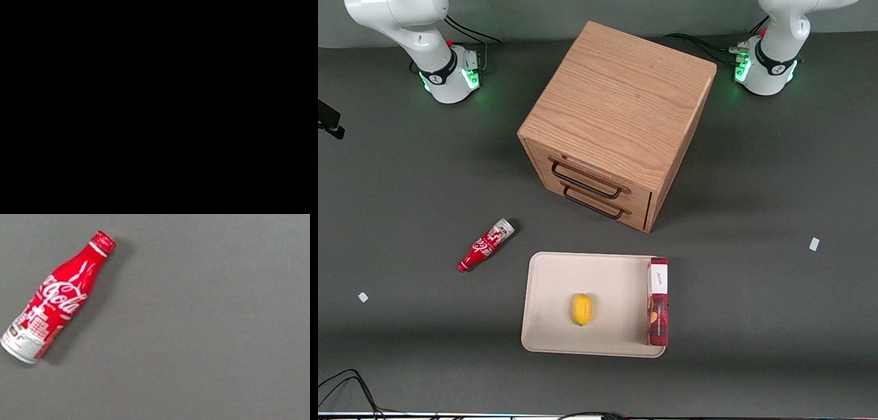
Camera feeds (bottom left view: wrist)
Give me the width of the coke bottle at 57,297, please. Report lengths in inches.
2.1 inches

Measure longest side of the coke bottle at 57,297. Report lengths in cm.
18.9 centimetres

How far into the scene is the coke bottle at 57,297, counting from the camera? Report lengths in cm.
54.6 centimetres

